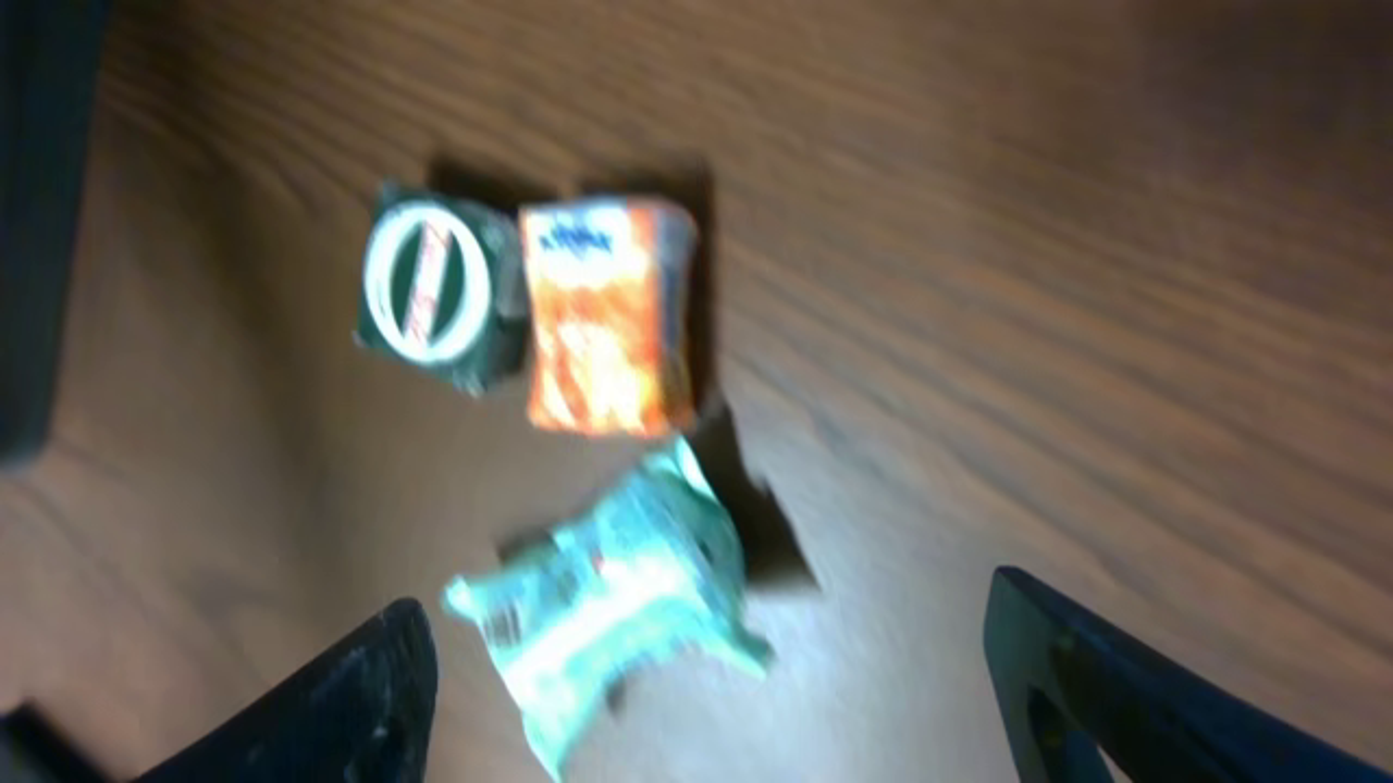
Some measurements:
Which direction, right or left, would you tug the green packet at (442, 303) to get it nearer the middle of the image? Right
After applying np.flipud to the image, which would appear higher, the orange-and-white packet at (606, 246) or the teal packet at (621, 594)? The teal packet
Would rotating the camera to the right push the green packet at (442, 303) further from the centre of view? Yes
